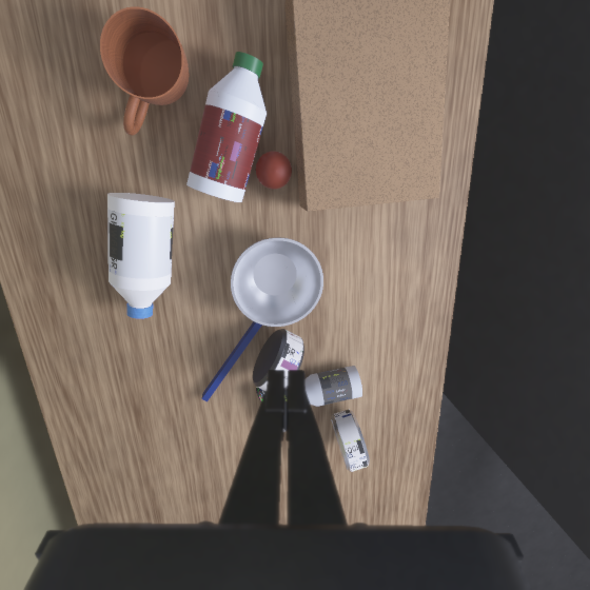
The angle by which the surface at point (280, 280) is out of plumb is 90 deg.
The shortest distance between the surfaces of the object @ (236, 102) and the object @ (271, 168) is 0.6 cm.
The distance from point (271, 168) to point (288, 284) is 15.7 cm.
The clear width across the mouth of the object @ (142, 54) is 7.2 cm.
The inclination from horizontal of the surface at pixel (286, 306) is 49 deg.
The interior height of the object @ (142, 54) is 5.5 cm.
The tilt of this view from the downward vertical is 21 deg.
